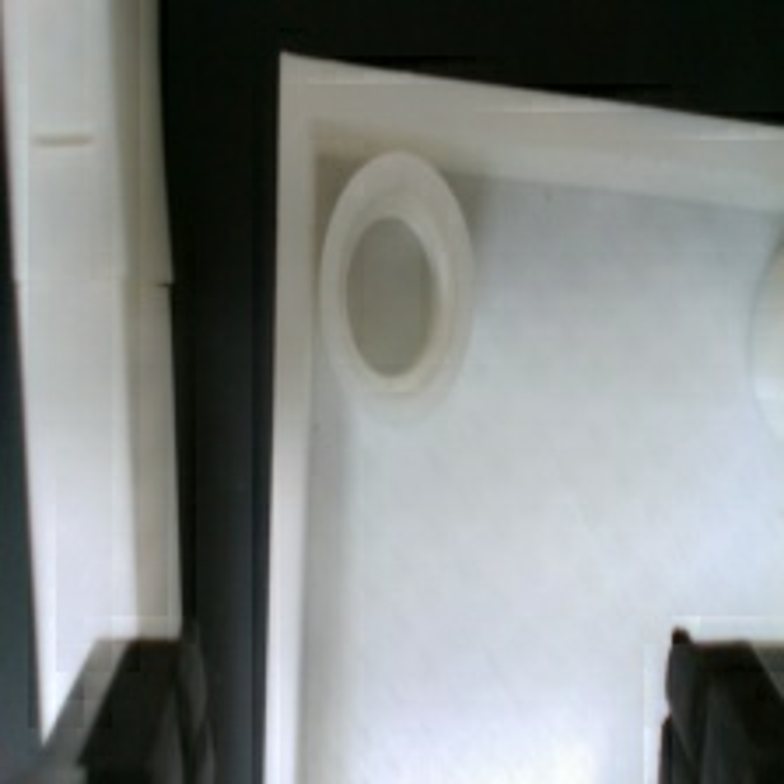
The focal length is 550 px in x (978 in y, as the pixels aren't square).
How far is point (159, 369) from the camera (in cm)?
12.4
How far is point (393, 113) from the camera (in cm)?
13.2
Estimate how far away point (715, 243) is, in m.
0.140
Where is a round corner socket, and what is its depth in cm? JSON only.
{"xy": [397, 274], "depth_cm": 13.2}
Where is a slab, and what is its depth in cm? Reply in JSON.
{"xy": [561, 491], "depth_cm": 13.9}
